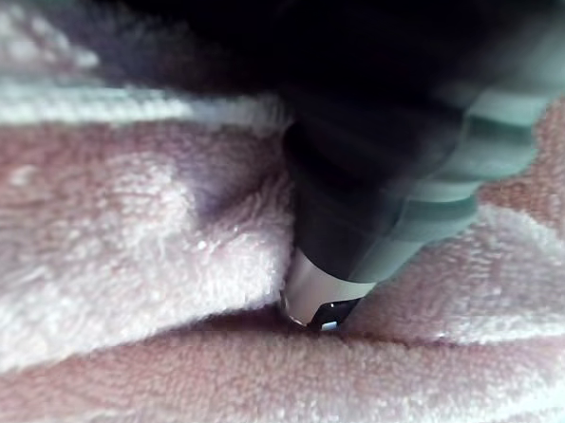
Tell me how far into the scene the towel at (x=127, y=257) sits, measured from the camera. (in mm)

78 millimetres.

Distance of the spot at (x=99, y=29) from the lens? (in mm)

77 millimetres.

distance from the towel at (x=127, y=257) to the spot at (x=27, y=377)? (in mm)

41 millimetres.

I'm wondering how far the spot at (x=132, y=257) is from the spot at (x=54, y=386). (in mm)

40 millimetres.

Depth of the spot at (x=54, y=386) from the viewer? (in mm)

77 millimetres.

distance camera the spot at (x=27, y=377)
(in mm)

76 millimetres.

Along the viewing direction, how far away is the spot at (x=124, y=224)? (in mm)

77 millimetres.

